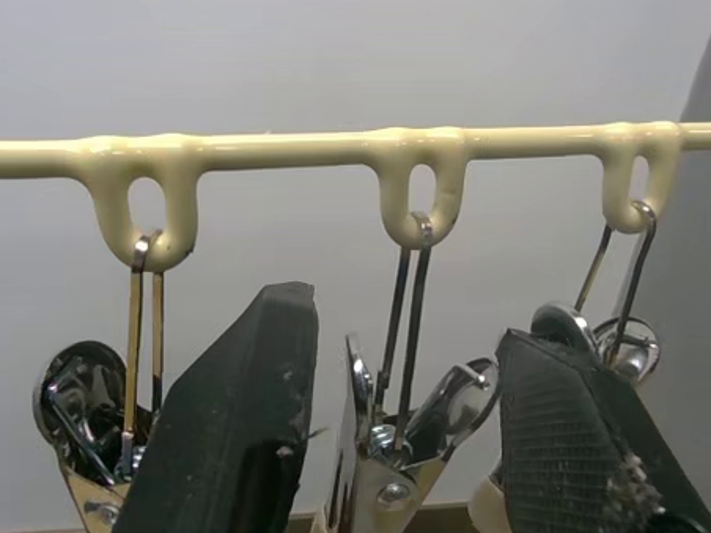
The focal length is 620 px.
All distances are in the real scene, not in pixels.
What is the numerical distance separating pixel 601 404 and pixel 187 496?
0.162ft

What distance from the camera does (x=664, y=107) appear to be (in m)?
0.867

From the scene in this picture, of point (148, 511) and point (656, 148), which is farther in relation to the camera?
point (656, 148)

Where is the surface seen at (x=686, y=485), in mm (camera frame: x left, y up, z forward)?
(-35, -23, 64)

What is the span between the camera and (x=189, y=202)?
0.355ft

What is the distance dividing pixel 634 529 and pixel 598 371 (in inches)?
1.02

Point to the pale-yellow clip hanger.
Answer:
[285, 150]

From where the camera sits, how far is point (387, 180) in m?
0.116

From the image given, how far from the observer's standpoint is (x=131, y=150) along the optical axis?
0.347 ft

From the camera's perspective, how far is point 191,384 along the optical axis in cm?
7.4

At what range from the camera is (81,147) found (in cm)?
10.7

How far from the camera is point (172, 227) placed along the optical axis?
110 millimetres

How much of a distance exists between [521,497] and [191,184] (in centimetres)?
7.1

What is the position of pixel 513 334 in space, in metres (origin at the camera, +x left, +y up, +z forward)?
(-0.027, -0.012, 0.106)

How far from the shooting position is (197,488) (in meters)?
0.059

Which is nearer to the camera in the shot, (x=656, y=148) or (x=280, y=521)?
(x=280, y=521)
